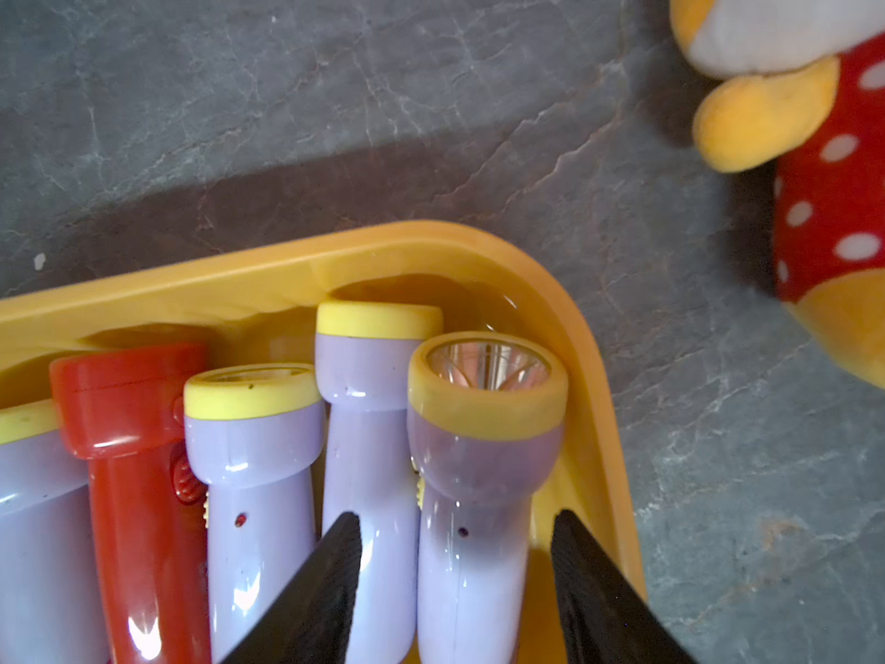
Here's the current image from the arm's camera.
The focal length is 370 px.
- Does the plush lie closer than 10 inches to the tips of the claw? True or false?
- true
- Does the red flashlight lie closer than 2 inches to the tips of the claw? True or false?
- false
- Does the orange storage box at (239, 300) lie closer than 6 inches to the tips of the claw? True or false?
- true
